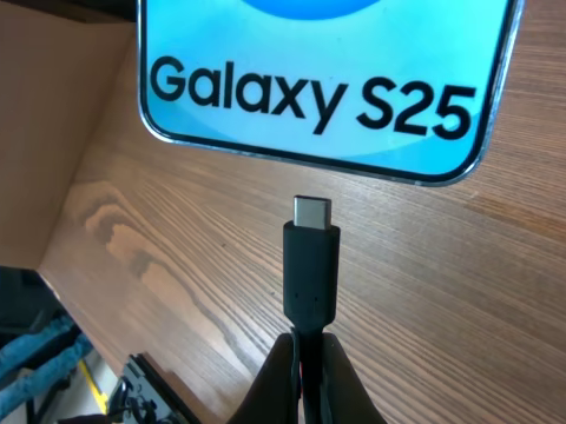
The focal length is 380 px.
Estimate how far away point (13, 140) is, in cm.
68.4
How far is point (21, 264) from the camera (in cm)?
78.1
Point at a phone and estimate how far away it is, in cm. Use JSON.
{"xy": [350, 86], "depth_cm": 6.6}
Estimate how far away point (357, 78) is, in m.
0.066
